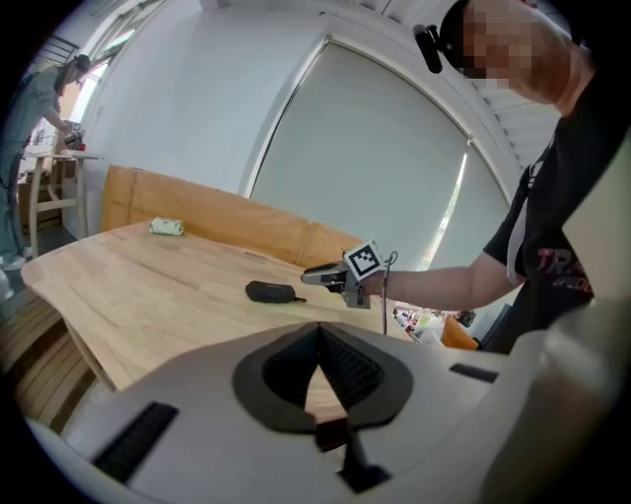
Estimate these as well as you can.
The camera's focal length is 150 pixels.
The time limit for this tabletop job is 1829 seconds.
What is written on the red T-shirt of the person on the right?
The shirt of the person on the right is black, not red, and its lettering can't be read in full.
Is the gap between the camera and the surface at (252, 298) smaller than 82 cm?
Yes.
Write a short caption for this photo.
A person uses a hand-held gripper at a light wooden table.
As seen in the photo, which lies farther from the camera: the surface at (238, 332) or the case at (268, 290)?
The case at (268, 290).
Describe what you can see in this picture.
A fisheye view shows a person in dark clothing reaching over a wooden table with a gripper that carries a square marker, near a dark pouch and a pale green bundle, while another person stands at a stand in the background.
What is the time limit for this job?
1829 seconds
